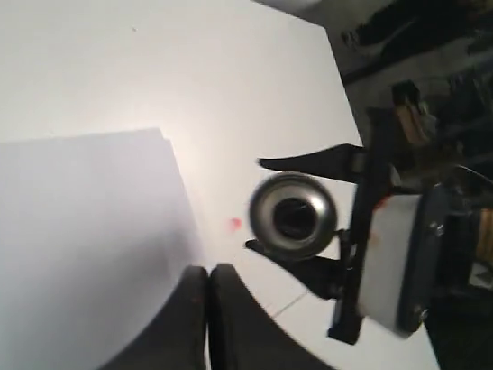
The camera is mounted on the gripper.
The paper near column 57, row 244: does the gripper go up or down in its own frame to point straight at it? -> Down.
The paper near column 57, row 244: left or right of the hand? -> Left.
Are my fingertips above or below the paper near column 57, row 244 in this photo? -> Below.
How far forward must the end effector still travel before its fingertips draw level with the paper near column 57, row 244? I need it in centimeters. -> 18.6 cm.
